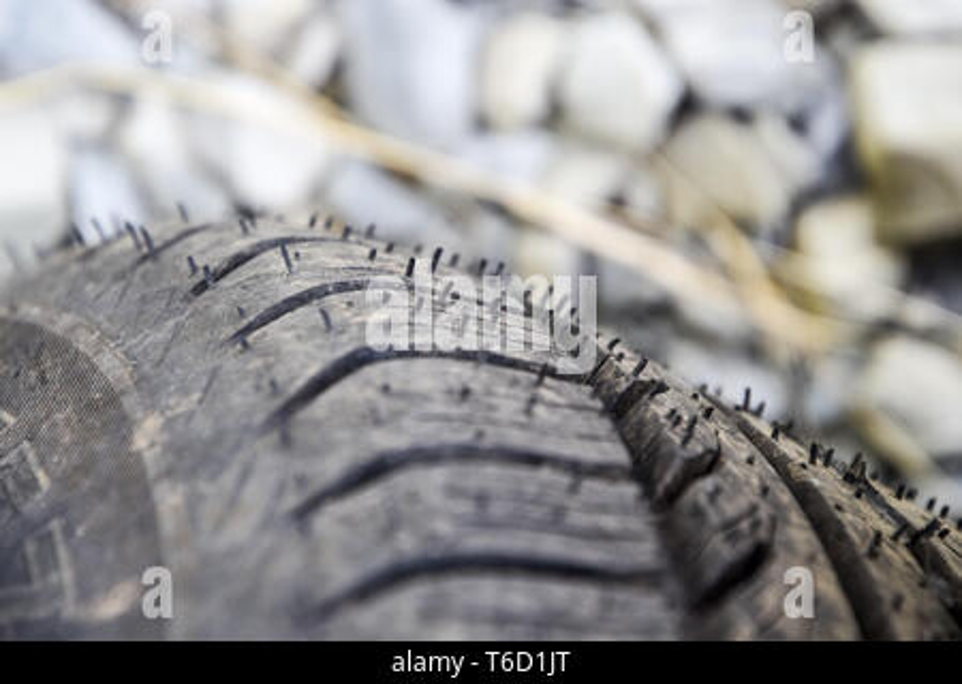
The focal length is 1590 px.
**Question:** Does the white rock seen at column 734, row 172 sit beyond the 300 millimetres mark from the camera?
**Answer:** yes

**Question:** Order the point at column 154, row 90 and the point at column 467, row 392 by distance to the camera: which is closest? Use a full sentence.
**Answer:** Weighing the point at column 154, row 90 against the point at column 467, row 392 for camera distance, the nearer is the point at column 467, row 392.

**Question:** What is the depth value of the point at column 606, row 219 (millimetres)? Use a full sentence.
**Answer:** The point at column 606, row 219 appears at a camera distance of 520 millimetres.

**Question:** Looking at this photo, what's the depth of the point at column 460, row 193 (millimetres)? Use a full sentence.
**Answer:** In this image, the depth of the point at column 460, row 193 is roughly 522 millimetres.

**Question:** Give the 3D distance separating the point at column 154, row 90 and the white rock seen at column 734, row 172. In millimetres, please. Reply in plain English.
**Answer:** Straight-line distance, the point at column 154, row 90 to the white rock seen at column 734, row 172: 189 millimetres.

